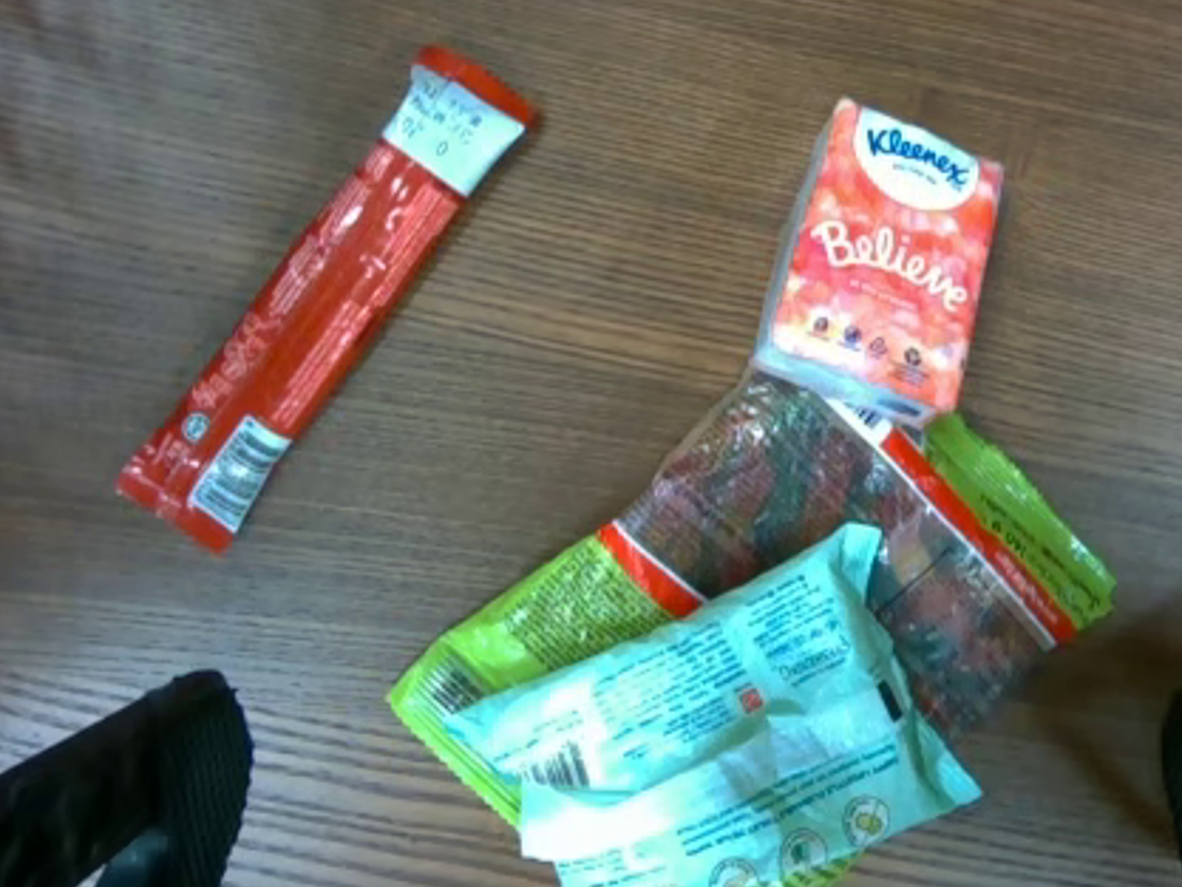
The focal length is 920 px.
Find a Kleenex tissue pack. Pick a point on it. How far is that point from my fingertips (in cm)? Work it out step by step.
Where the fingertips would meet: at (703, 722), depth ≈ 9.5 cm
Kleenex tissue pack: at (880, 259), depth ≈ 23.4 cm
Ahead = object depth - fingertip depth = 23.4 - 9.5 = 13.9 cm
Right of the fingertips ≈ 4.3 cm
Down from the fingertips ≈ -6.9 cm
Distance = √(ahead² + right² + down²) = √(13.9² + 4.3² + (-6.9)²) = 16.1 cm
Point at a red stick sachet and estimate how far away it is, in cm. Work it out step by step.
Pixel: (324, 290)
Edge pixels: (168, 520), (486, 74)
Span in the image = √((486 - 168)² + (520 - 74)²) = 548 px
True span ≈ 15.1 cm
Depth = focal length × true span / span in the image = 920 × 15.1 / 548 = 25.4 cm
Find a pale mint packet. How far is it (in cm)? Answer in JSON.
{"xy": [738, 732], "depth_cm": 23.4}
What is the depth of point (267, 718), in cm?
26.8
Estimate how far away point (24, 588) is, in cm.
25.6
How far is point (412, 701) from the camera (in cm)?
26.3
